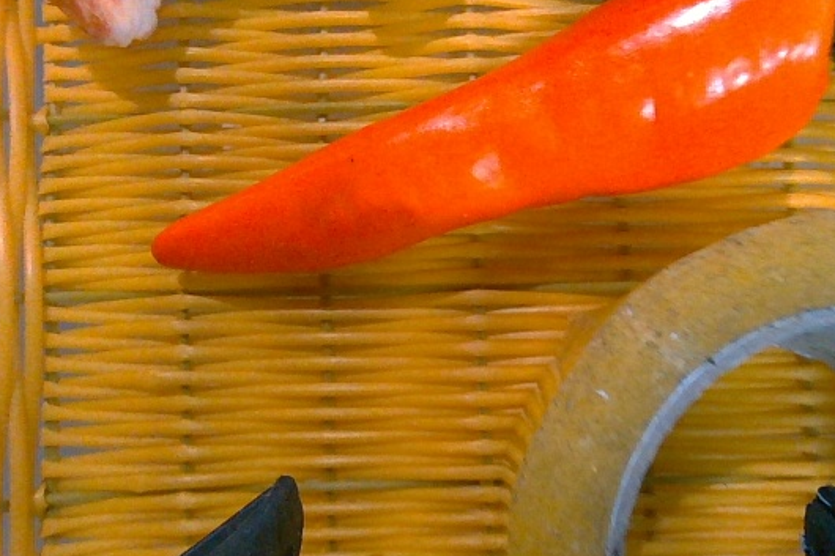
Along where the gripper points, the separation between its tips and the orange toy carrot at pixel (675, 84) is 4.5 centimetres.
To reach the orange toy carrot, the hand has to go right.
The vertical component of the orange toy carrot's offset from the gripper axis, in the wrist image, is 5.8 centimetres up.
